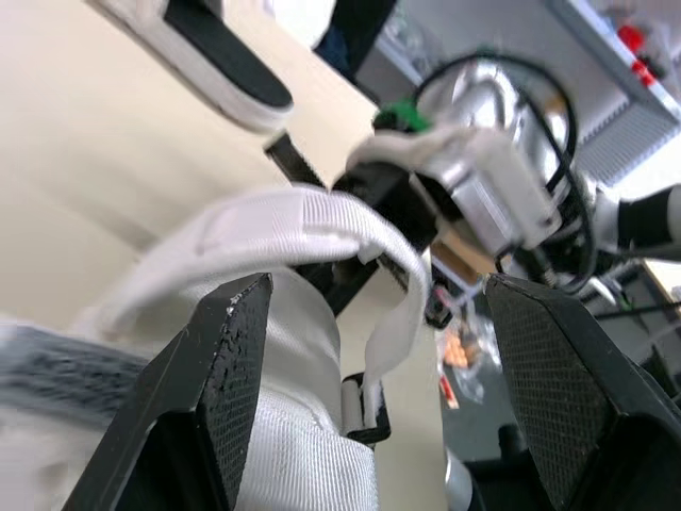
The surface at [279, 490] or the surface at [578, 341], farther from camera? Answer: surface at [279, 490]
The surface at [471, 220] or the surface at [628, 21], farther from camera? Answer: surface at [628, 21]
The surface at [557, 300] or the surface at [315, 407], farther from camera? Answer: surface at [315, 407]
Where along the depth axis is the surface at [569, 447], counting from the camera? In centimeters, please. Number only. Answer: 7
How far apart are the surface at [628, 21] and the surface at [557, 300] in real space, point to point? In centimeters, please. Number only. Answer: 162
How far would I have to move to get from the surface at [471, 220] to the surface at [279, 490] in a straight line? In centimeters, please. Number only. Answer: 10
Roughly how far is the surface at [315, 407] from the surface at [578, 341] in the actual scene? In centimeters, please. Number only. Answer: 8
